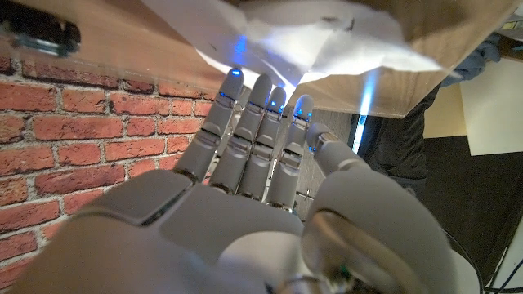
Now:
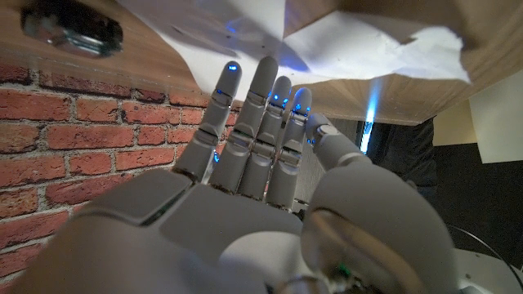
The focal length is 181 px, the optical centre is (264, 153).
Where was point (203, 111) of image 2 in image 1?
[193, 102]
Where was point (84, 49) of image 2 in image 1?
[41, 51]
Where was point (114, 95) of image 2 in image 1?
[101, 86]
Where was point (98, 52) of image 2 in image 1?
[56, 53]
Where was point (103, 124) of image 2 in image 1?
[91, 115]
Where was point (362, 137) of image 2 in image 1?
[356, 128]
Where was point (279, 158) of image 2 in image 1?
moved
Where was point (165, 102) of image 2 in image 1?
[154, 93]
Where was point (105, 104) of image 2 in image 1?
[92, 95]
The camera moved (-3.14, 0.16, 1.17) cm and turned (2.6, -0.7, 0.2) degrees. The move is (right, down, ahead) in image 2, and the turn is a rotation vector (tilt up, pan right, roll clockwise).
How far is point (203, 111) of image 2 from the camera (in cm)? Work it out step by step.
In image 1: (193, 102)
Lens distortion: small
With the camera's turn undone = (193, 102) rotated by (-2.6, 0.7, -0.2) degrees = (196, 111)
Parallax in x = 196 - 203 = -7 px, too small to triangulate
Estimated depth: about 78.0 cm
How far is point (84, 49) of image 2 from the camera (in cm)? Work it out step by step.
In image 1: (41, 51)
Lens distortion: small, but non-square pixels can throw off triangulation
Estimated depth: about 9.7 cm
